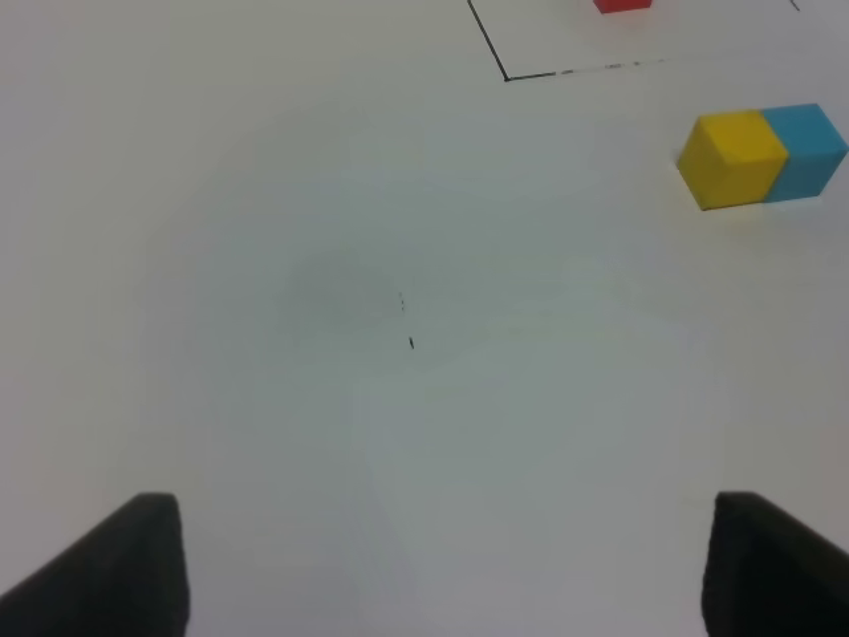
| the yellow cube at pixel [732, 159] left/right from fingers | Right: 16.3 cm. |
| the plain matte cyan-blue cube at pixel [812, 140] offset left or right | Right: 21.2 cm. |
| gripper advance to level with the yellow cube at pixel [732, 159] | 34.0 cm. |
